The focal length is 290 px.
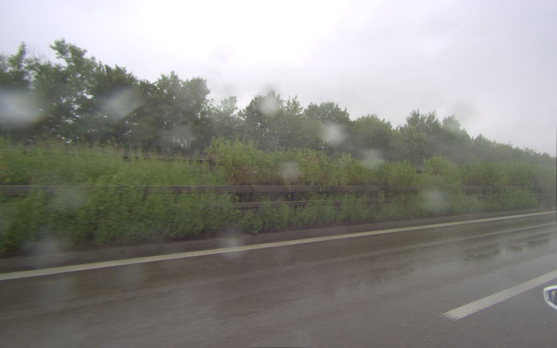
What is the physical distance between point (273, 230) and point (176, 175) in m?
2.81

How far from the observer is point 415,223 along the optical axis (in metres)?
10.2

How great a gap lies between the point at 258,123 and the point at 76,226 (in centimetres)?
3698

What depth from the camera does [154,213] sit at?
5815 mm

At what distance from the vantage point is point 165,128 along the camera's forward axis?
2679cm

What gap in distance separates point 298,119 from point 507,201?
2446 cm

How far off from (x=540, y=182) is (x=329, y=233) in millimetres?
15624

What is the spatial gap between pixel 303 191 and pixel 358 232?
2128mm

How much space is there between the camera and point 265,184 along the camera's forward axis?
25.1 ft

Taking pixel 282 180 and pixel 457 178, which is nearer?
pixel 282 180

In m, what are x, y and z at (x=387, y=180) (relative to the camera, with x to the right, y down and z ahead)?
(3.64, 0.14, 9.70)

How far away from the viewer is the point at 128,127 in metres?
25.3

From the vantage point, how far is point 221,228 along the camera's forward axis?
6.72 meters

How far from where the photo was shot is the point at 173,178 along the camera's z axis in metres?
6.83

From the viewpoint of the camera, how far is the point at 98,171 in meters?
6.34

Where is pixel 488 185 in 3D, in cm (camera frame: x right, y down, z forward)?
(983, 44, 1351)

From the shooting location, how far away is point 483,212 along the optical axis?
1246 centimetres

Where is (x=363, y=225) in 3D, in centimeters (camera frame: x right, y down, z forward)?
(249, 144, 861)

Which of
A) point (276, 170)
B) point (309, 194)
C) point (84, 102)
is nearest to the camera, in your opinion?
point (276, 170)

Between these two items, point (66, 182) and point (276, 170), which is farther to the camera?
point (276, 170)

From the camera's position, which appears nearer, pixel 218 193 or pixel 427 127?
pixel 218 193

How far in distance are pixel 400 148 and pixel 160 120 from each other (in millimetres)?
33312

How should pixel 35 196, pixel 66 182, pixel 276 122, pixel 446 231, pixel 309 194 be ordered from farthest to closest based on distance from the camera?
pixel 276 122 → pixel 446 231 → pixel 309 194 → pixel 66 182 → pixel 35 196
